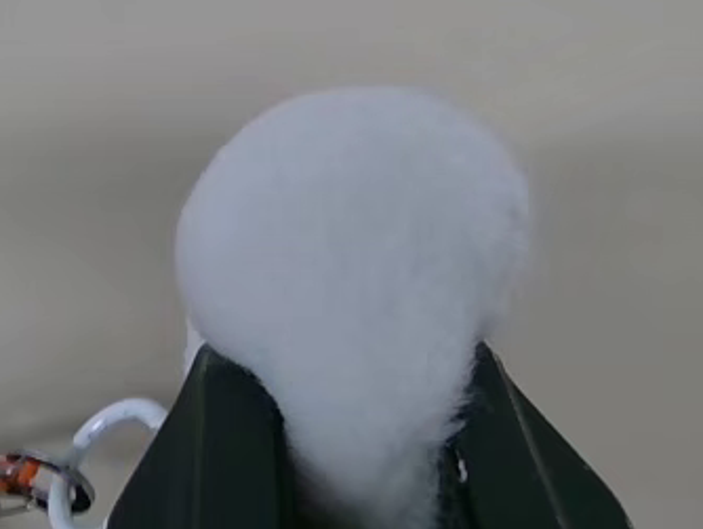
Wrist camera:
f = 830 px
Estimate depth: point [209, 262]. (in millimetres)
The distance between the lens and point [209, 262] is 76 millimetres.

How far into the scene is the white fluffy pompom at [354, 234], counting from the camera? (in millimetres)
In this image, the depth of the white fluffy pompom at [354, 234] is roughly 73 millimetres.

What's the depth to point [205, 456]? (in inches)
In camera coordinates, point [205, 456] has a depth of 2.5 inches.

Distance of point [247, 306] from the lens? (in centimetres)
The camera sees point [247, 306] at a depth of 7.2 centimetres.

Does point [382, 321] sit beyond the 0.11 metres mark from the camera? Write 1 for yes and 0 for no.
0

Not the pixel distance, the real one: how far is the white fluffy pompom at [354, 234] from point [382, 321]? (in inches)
Point [382, 321] lies at a distance from the white fluffy pompom at [354, 234] of about 0.3 inches.

